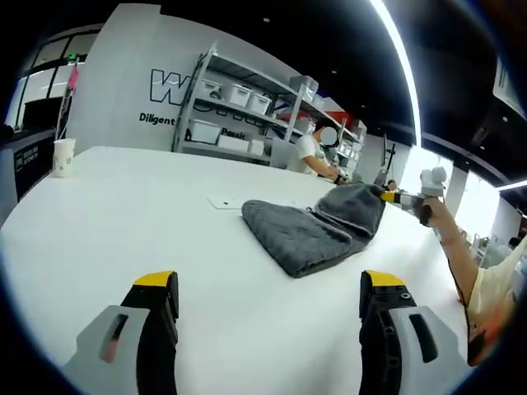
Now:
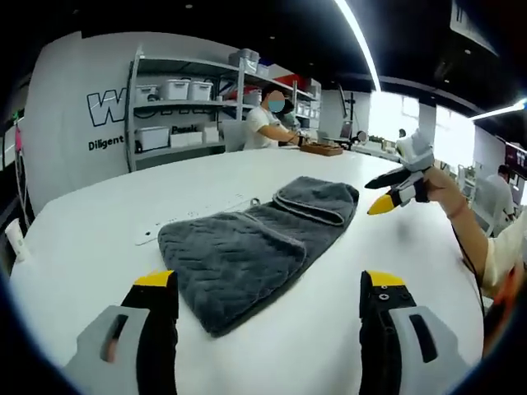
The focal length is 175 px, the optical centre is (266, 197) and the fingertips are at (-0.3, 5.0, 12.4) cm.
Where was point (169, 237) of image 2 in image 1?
[257, 207]
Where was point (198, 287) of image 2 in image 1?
[286, 243]
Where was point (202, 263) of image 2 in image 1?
[285, 229]
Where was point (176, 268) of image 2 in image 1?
[263, 229]
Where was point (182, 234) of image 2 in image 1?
[265, 209]
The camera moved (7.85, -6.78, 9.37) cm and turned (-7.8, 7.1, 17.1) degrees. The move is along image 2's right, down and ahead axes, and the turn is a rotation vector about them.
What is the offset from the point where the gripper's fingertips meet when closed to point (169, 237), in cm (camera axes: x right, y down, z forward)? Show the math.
Same point in image 1: (257, 207)
Lens distortion: too large to triangulate
Depth ≈ 20.8 cm
Right of the camera ≈ -13.4 cm
Down from the camera ≈ 5.5 cm
From the fingertips = (right, down, depth) - fingertips = (-13.4, 5.5, 20.8) - (-0.3, 5.0, 12.4) = (-13.1, 0.5, 8.4) cm
Would closing now pinch that exact spot? no
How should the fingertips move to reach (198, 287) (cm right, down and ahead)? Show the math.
Same point in image 1: (286, 243)
Lens distortion: too large to triangulate
Depth ≈ 15.2 cm
Right of the camera ≈ -7.0 cm
Down from the camera ≈ 9.3 cm
From the fingertips = (right, down, depth) - fingertips = (-7.0, 9.3, 15.2) - (-0.3, 5.0, 12.4) = (-6.7, 4.3, 2.8) cm
Would closing now pinch that exact spot? no
